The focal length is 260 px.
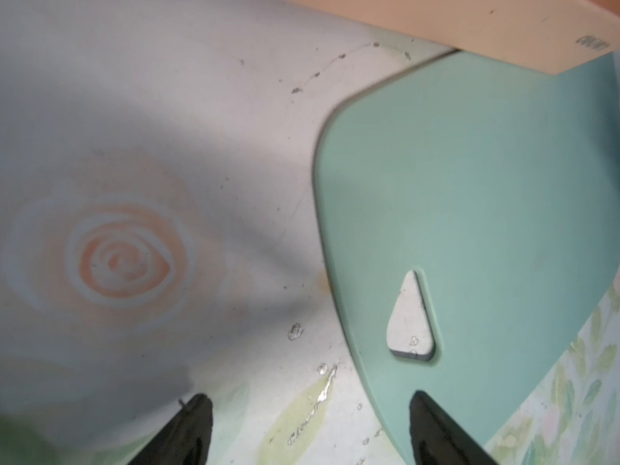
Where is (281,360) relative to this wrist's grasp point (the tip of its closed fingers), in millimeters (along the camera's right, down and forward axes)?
(-14, 1, 24)

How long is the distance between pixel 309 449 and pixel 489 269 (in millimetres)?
154

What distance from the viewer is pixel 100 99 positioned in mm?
87

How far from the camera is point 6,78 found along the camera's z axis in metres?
0.078

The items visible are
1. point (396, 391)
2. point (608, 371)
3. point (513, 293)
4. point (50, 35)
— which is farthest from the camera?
point (608, 371)

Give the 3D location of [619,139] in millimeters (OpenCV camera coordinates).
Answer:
(303, -85, 253)

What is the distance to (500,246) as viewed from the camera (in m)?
0.180

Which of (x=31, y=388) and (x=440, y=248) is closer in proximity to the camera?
(x=31, y=388)

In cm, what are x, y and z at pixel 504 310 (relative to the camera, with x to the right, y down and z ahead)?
(14.2, 5.3, 18.7)

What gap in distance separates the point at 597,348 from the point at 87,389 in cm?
43.4

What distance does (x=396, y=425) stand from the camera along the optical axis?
0.148m

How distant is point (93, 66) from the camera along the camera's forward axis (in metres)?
0.086

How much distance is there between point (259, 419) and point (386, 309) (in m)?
0.080

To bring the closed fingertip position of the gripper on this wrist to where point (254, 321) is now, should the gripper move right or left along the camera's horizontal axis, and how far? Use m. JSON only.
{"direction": "left", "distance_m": 0.025}

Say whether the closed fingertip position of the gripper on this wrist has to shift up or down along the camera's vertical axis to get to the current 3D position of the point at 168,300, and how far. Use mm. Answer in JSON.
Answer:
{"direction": "up", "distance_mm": 29}

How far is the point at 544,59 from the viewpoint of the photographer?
16.8 centimetres

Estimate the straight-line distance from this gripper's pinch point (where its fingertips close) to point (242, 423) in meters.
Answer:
0.043

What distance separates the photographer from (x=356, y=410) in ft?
0.450

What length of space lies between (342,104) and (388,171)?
0.127ft

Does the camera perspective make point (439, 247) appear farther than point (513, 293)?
No

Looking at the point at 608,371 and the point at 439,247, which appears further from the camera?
the point at 608,371

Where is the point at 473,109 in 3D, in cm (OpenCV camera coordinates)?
(10.0, -7.0, 16.0)

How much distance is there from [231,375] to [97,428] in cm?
4.6

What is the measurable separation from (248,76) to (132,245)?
2.91 inches

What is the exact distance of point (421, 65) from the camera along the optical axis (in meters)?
0.142

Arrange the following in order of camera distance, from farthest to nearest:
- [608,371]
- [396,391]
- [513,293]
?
[608,371] > [513,293] > [396,391]

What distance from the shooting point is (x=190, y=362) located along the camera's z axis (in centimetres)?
10.1
